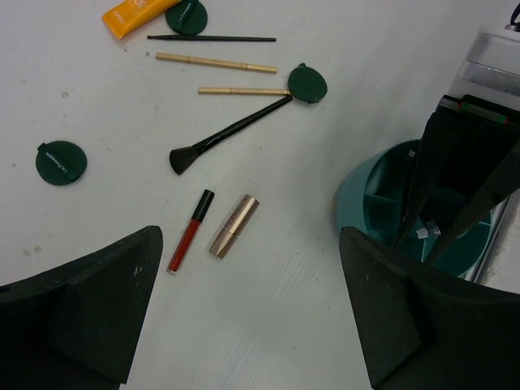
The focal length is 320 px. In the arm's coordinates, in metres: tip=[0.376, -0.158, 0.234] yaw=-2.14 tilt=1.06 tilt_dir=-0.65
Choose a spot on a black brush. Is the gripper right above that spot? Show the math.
Black brush: pixel (227, 134)
Going straight down, the gripper lands at: (229, 245)
Error right in the picture ≈ -0.004 m
Error up in the picture ≈ 0.134 m
Picture right, in the arm's axes = (cos(yaw), sin(yaw)) = (cos(-2.14), sin(-2.14)) = (-0.539, -0.842)
Picture up, in the arm's axes = (-sin(yaw), cos(yaw)) = (0.842, -0.539)
Move = error right · picture right + error up · picture up = -0.004 · (-0.539, -0.842) + 0.134 · (0.842, -0.539) = (0.115, -0.069) m
New position = tip + move = (0.376, -0.158) + (0.115, -0.069) = (0.491, -0.227) m
Length of the move = √(0.115² + (-0.069)²) = 0.134 m
Lined up (within 0.02 m)? 0.134 ≥ 0.02, so no
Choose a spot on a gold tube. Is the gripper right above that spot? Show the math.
Gold tube: pixel (235, 226)
Going straight down, the gripper lands at: (229, 245)
Error right in the picture ≈ 0.006 m
Error up in the picture ≈ 0.020 m
Picture right, in the arm's axes = (cos(yaw), sin(yaw)) = (cos(-2.14), sin(-2.14)) = (-0.539, -0.842)
Picture up, in the arm's axes = (-sin(yaw), cos(yaw)) = (0.842, -0.539)
Move = error right · picture right + error up · picture up = 0.006 · (-0.539, -0.842) + 0.020 · (0.842, -0.539) = (0.014, -0.016) m
New position = tip + move = (0.376, -0.158) + (0.014, -0.016) = (0.390, -0.174) m
Length of the move = √(0.014² + (-0.016)²) = 0.021 m
Lined up (within 0.02 m)? 0.021 ≥ 0.02, so no
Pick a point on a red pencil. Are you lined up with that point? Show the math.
Red pencil: pixel (189, 231)
Going straight down, the gripper lands at: (229, 245)
Error right in the picture ≈ -0.046 m
Error up in the picture ≈ 0.016 m
Picture right, in the arm's axes = (cos(yaw), sin(yaw)) = (cos(-2.14), sin(-2.14)) = (-0.539, -0.842)
Picture up, in the arm's axes = (-sin(yaw), cos(yaw)) = (0.842, -0.539)
Move = error right · picture right + error up · picture up = -0.046 · (-0.539, -0.842) + 0.016 · (0.842, -0.539) = (0.038, 0.030) m
New position = tip + move = (0.376, -0.158) + (0.038, 0.030) = (0.414, -0.128) m
Length of the move = √(0.038² + 0.030²) = 0.048 m
Lined up (within 0.02 m)? 0.048 ≥ 0.02, so no
